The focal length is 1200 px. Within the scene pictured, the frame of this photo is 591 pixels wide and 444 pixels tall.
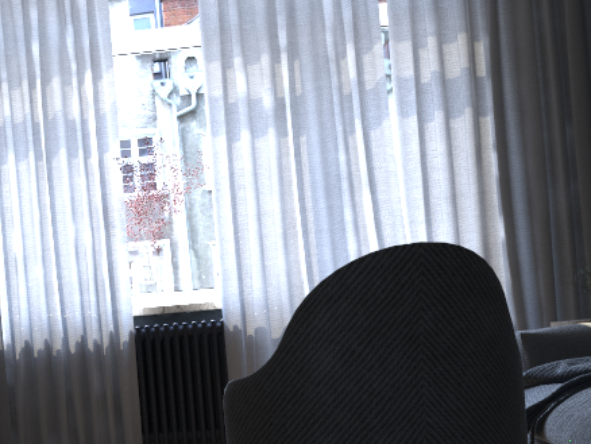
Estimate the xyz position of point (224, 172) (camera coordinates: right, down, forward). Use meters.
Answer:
(-0.34, -0.24, 5.78)

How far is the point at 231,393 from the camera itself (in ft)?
8.03

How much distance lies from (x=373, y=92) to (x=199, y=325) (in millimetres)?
1375

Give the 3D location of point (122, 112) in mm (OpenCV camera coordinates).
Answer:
(-896, -563, 6207)

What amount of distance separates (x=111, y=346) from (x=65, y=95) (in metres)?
1.23

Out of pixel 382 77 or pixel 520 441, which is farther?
pixel 382 77

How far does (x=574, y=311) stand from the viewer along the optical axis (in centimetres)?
567

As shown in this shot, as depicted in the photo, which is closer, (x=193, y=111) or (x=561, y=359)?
(x=561, y=359)

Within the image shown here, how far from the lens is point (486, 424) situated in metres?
2.34

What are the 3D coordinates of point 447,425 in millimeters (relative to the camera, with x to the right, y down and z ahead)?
(289, 389, 2293)

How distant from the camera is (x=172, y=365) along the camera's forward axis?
577 centimetres

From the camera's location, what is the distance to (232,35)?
5848mm

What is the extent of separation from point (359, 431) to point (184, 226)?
3.96 m

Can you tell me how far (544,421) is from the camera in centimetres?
386

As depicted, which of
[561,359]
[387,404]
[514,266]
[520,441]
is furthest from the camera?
[514,266]

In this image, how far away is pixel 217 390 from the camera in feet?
18.7

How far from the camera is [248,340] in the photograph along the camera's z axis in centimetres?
567

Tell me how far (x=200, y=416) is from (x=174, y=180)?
3.87 ft

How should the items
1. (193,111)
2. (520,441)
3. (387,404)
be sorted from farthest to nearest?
(193,111) > (520,441) > (387,404)

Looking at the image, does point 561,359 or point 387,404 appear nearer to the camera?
point 387,404

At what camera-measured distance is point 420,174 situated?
19.0 ft

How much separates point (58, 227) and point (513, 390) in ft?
12.0

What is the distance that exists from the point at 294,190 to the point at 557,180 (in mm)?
1214
